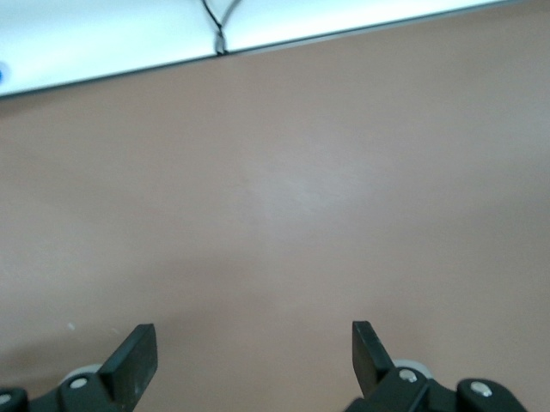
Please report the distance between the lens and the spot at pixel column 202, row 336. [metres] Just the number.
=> 0.525
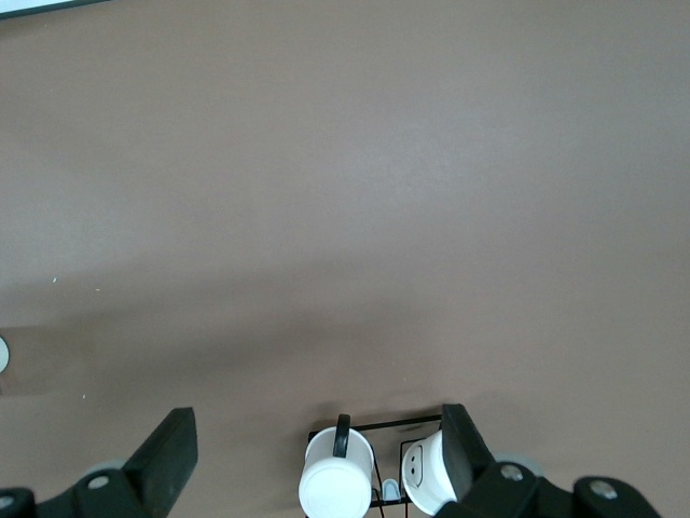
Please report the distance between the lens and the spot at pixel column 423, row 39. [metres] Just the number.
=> 0.562
